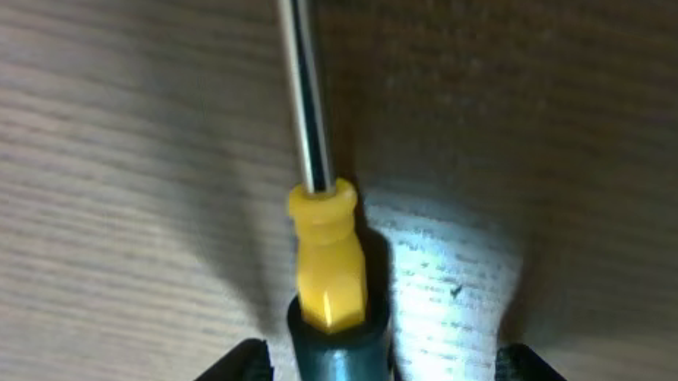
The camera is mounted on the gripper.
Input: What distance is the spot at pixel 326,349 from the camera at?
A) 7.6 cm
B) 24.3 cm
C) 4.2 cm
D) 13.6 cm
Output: A
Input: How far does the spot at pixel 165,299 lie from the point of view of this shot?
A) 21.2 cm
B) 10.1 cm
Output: B
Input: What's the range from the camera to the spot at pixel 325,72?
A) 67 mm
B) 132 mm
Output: A
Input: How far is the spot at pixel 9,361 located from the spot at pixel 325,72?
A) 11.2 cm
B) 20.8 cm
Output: A
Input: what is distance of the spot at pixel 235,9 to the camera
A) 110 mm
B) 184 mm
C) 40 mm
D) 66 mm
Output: D
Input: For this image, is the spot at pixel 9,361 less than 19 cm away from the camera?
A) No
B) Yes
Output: B
